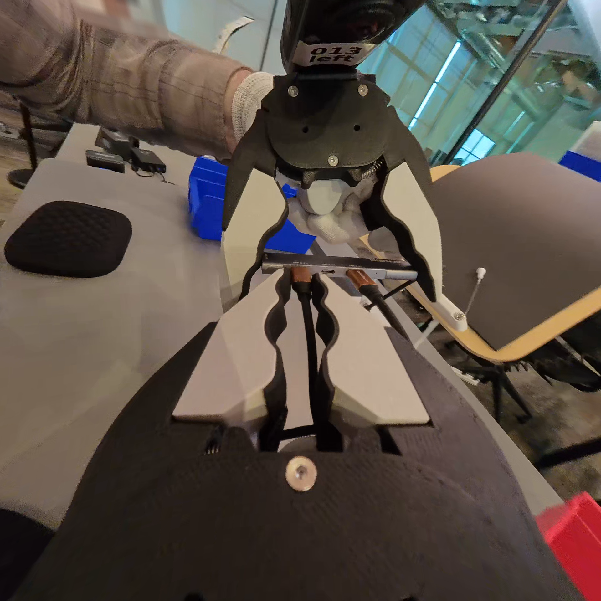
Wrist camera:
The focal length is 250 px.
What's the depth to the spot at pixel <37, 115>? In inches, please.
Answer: ~79.5in
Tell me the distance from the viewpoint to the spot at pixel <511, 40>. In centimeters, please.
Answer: ~382.6cm
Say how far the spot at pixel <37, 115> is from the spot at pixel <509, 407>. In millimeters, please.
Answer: ~4233mm
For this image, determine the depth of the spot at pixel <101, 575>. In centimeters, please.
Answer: ~3.8cm
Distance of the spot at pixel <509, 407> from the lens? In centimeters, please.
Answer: ~178.1cm
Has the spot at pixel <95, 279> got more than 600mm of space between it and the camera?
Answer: Nope
